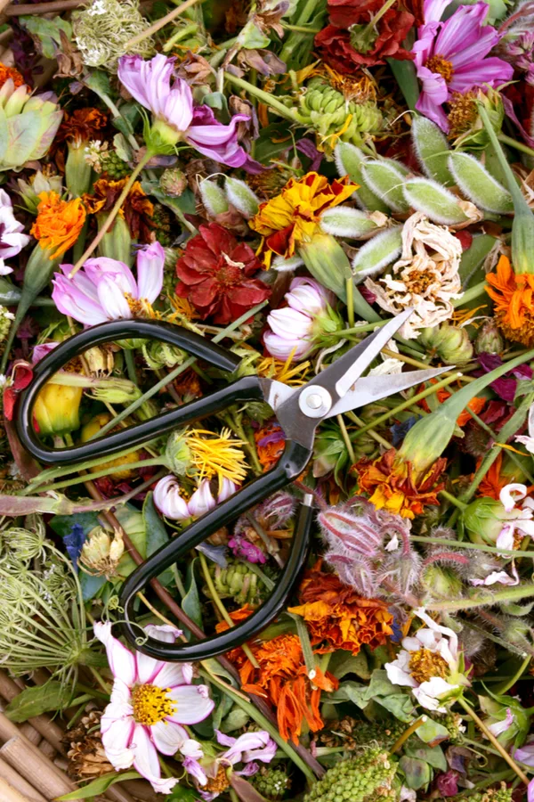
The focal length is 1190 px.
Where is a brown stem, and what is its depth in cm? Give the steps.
Pixel: (199, 634)
Opposite edges: (87, 481), (319, 775)
Size in the image = sqrt((319 - 87)^2 + (775 - 481)^2) = 375 px
Actual size ≈ 16.9 cm
Depth = focal length * actual size / size in the image = 1190 * 16.9 / 375 = 53.6 cm
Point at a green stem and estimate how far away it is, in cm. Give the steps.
Pixel: (175, 372)
Opposite edges: (95, 435), (266, 301)
Size in the image = sqrt((266 - 95)^2 + (435 - 301)^2) = 217 px
Actual size ≈ 9.7 cm
Depth = focal length * actual size / size in the image = 1190 * 9.7 / 217 = 53.2 cm
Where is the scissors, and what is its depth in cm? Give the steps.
Pixel: (291, 462)
Opposite edges: (120, 598), (408, 316)
Size in the image = sqrt((408 - 120)^2 + (598 - 316)^2) = 403 px
Actual size ≈ 17.4 cm
Depth = focal length * actual size / size in the image = 1190 * 17.4 / 403 = 51.4 cm
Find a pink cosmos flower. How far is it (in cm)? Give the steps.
Pixel: (149, 706)
Opposite edges: (146, 627), (155, 789)
Size in the image = sqrt((155 - 146)^2 + (789 - 627)^2) = 162 px
Actual size ≈ 7.3 cm
Depth = focal length * actual size / size in the image = 1190 * 7.3 / 162 = 53.6 cm
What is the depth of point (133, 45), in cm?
53.3
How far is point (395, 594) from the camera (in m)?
0.511
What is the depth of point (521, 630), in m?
0.529
